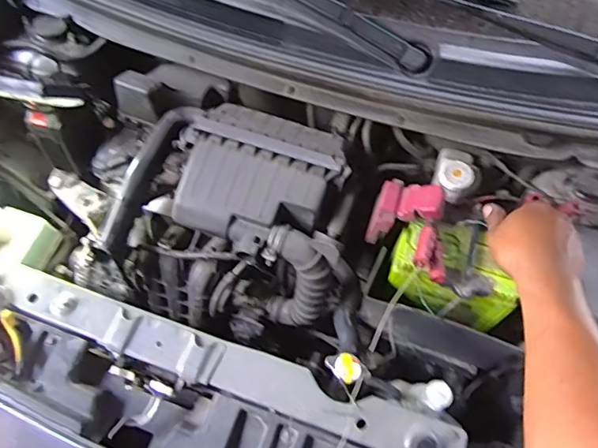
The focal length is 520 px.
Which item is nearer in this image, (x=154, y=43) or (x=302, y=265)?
(x=302, y=265)

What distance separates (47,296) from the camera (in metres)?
0.853

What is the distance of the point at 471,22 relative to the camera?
826 millimetres

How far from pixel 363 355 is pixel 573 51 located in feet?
1.905

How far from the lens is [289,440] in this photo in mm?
766

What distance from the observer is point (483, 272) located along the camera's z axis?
0.813 metres

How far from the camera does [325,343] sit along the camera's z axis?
1.019 meters

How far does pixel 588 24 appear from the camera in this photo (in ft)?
2.757

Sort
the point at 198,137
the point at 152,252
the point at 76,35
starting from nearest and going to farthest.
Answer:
the point at 198,137
the point at 152,252
the point at 76,35

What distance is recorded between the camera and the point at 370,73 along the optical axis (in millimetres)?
869

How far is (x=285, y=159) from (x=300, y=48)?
0.190 m

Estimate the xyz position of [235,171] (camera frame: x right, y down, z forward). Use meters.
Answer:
(-0.103, -0.086, 0.847)

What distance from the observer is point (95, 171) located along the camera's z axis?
3.382ft

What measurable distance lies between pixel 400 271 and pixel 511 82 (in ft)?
1.115

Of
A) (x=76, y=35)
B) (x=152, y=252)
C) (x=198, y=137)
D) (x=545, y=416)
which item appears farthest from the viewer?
(x=76, y=35)

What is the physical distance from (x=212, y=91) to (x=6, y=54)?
45.3 cm

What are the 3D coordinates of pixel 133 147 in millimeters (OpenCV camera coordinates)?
(-318, -148, 997)

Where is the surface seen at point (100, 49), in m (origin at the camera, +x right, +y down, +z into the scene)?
(-0.418, -0.369, 1.089)

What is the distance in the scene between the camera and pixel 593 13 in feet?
2.731

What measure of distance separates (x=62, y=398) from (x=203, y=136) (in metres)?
0.464

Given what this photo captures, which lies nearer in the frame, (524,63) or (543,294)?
(543,294)

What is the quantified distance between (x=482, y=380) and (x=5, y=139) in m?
1.169

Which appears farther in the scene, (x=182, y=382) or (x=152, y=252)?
(x=152, y=252)
